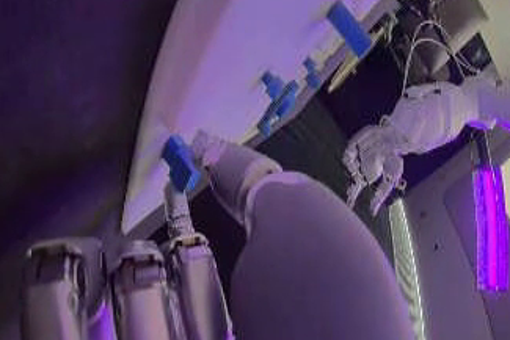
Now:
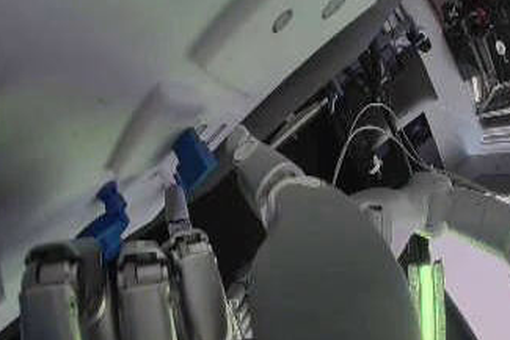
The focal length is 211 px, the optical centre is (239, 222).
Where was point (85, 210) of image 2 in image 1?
[296, 68]
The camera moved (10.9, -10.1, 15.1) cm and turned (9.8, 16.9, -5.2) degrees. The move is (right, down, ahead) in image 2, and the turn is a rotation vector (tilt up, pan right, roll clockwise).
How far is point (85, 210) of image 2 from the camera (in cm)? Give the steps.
Match in image 1: (296, 68)
Lens distortion: too large to triangulate
Depth by eye ≈ 11.6 cm
